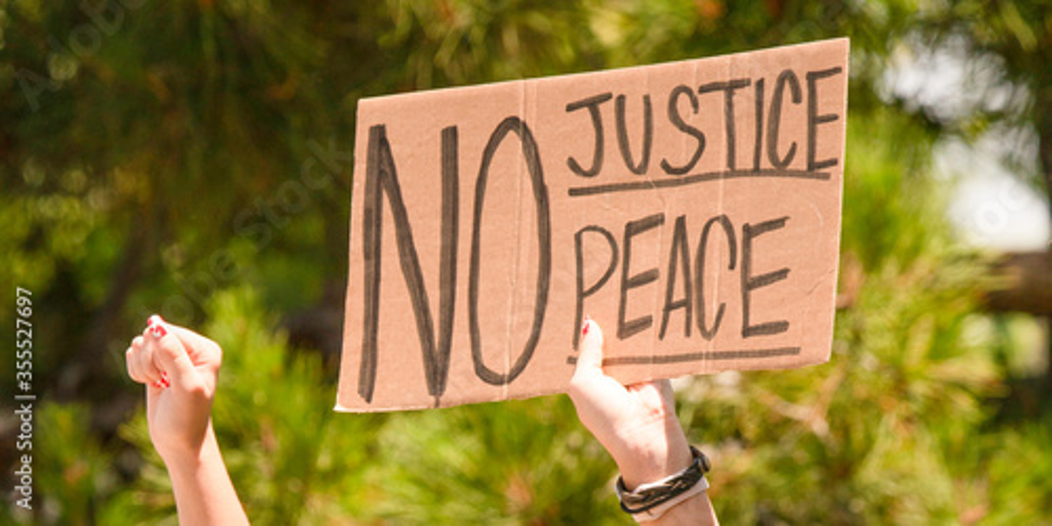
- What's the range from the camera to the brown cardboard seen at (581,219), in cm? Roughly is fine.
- 144cm
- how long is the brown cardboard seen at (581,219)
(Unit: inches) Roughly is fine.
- 17in
